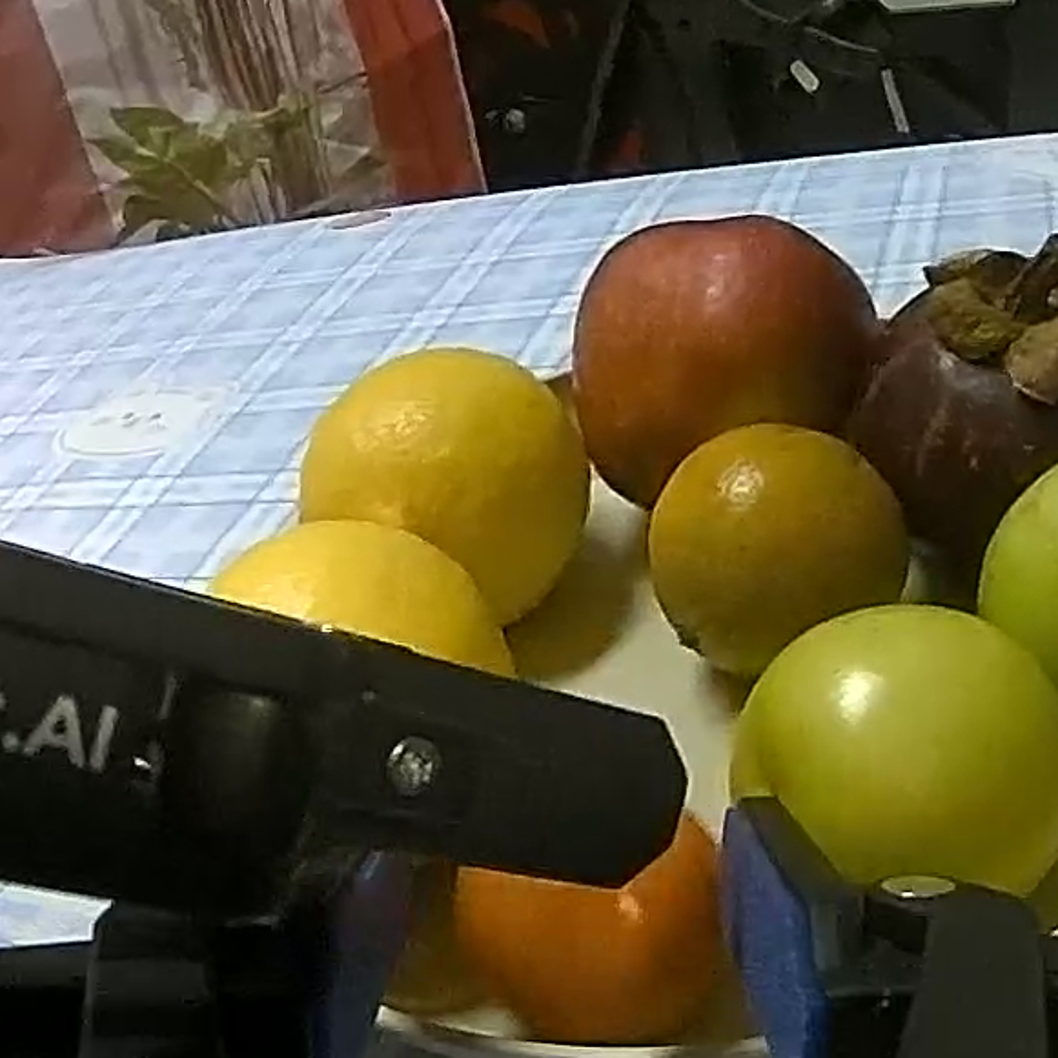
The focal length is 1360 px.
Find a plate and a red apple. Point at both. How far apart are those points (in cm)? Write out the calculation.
Plate: at (598, 636), depth ≈ 25.9 cm
Red apple: at (709, 332), depth ≈ 24.5 cm
Difference across the image ≈ 6.0 cm
Depth difference = 25.9 - 24.5 = 1.4 cm
Distance = √(difference across the image² + depth difference²) = √(6.0² + 1.4²) = 6.2 cm
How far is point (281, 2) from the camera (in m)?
1.156
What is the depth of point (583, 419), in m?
0.271
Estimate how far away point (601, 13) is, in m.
1.224
